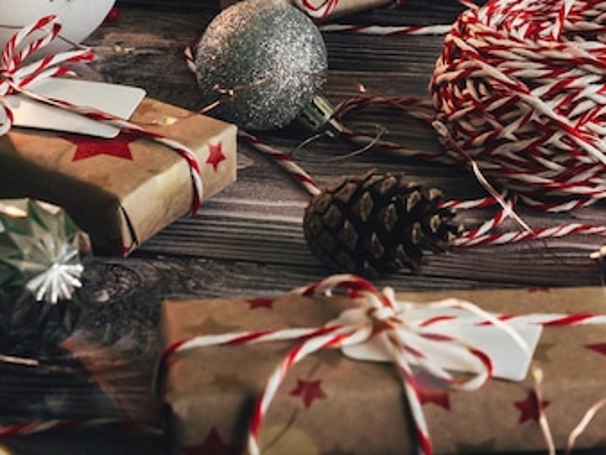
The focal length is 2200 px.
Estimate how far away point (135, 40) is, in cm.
80.9
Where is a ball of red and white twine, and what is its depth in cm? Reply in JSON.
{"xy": [585, 95], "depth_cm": 68.9}
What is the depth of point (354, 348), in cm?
60.7
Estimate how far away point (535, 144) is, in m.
0.70
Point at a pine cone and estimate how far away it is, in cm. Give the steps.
Location: (377, 224)
Edges: (303, 226), (454, 224)
Apparent span = sqrt((454 - 303)**2 + (226 - 224)**2) = 151 px
True span ~ 4.6 cm
Depth = focal length * true span / apparent span = 2200 * 4.6 / 151 = 67.0 cm
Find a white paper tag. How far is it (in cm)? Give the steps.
Location: (465, 334)
Edges: (339, 319), (535, 348)
Apparent span = sqrt((535 - 339)**2 + (348 - 319)**2) = 198 px
True span ~ 5.5 cm
Depth = focal length * true span / apparent span = 2200 * 5.5 / 198 = 61.1 cm
